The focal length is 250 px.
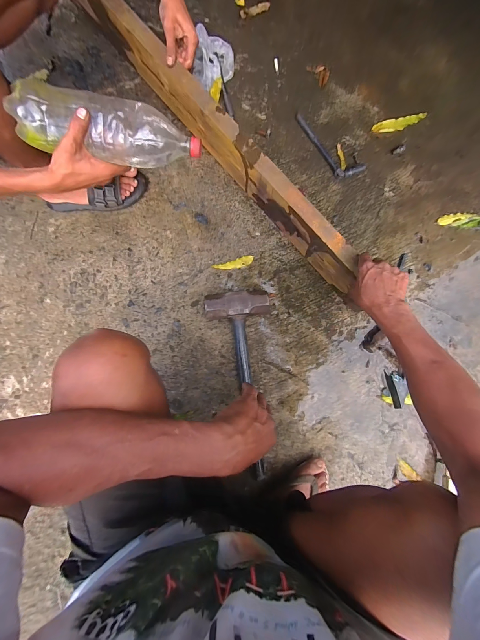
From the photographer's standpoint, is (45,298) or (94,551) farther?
(45,298)

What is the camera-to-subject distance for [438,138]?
747 mm

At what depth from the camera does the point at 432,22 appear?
800 mm

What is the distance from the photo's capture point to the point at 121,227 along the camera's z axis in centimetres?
66.1

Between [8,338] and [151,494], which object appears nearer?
[151,494]

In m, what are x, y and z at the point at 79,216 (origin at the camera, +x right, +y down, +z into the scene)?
(-0.425, -0.274, 0.659)

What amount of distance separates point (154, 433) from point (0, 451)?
0.428 ft

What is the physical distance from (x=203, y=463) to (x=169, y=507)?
159mm

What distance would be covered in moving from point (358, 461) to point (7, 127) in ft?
3.206

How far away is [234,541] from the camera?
11.45 inches

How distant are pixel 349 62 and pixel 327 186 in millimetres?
408

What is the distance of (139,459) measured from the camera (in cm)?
25.0

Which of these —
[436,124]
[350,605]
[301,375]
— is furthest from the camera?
[436,124]

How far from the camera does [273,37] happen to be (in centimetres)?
74.3

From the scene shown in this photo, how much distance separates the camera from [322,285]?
0.679m

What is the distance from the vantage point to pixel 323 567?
1.000ft

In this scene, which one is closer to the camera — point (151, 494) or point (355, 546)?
point (355, 546)

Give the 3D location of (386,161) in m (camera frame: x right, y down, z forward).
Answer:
(0.429, -0.463, 0.729)

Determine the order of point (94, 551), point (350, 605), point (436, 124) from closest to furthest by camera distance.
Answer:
point (350, 605)
point (94, 551)
point (436, 124)

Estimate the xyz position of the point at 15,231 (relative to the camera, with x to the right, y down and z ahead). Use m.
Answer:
(-0.600, -0.237, 0.667)

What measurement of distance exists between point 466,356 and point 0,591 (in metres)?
0.929

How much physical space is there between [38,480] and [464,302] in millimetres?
964

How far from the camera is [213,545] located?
0.862ft
